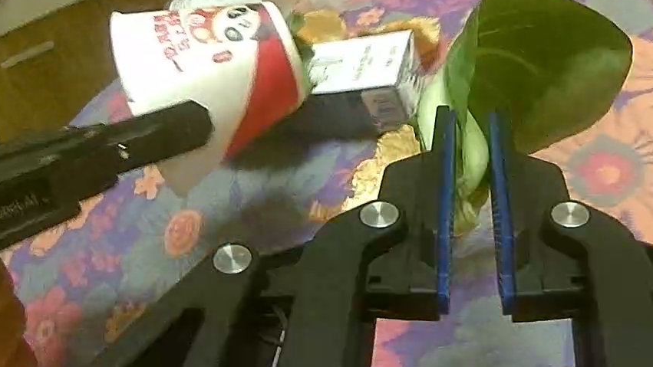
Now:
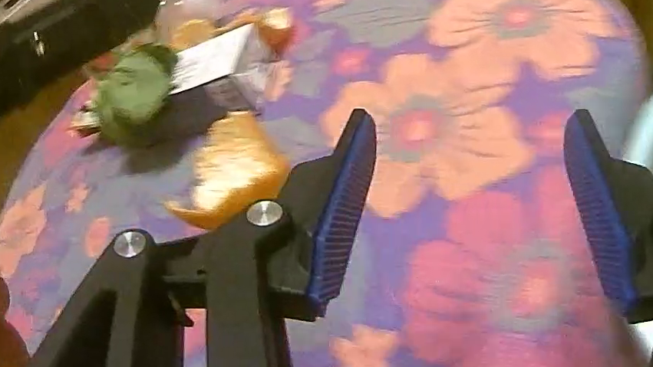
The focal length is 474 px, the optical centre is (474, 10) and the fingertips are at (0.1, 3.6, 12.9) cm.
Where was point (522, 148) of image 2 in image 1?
out of view
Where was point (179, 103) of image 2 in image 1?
[321, 104]
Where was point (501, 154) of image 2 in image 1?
out of view
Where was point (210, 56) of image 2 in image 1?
[359, 58]
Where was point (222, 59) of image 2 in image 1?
[379, 65]
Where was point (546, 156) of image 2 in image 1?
out of view
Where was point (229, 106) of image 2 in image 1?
[381, 117]
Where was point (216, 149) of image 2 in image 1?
[379, 163]
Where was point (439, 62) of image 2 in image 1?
[623, 107]
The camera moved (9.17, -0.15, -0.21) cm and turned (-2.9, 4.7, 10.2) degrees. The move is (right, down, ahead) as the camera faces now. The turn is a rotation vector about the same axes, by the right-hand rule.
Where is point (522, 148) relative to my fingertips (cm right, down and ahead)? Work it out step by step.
Same point in image 1: out of view, so can't triangulate
Depth by eye ≈ 20.8 cm
Right of the camera ≈ 2.2 cm
Down from the camera ≈ 6.2 cm
From the fingertips = (right, down, depth) - fingertips = (2.2, 6.2, 20.8) - (0.1, 3.6, 12.9) = (2.1, 2.6, 7.9) cm
Would closing now pinch that exact spot? no
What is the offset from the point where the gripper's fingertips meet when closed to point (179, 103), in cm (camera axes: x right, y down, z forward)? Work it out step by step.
Same point in image 1: (321, 104)
Lens distortion: too large to triangulate
Depth by eye ≈ 26.9 cm
Right of the camera ≈ -19.7 cm
Down from the camera ≈ 6.2 cm
From the fingertips = (right, down, depth) - fingertips = (-19.7, 6.2, 26.9) - (0.1, 3.6, 12.9) = (-19.8, 2.6, 14.0) cm
Would closing now pinch that exact spot? no
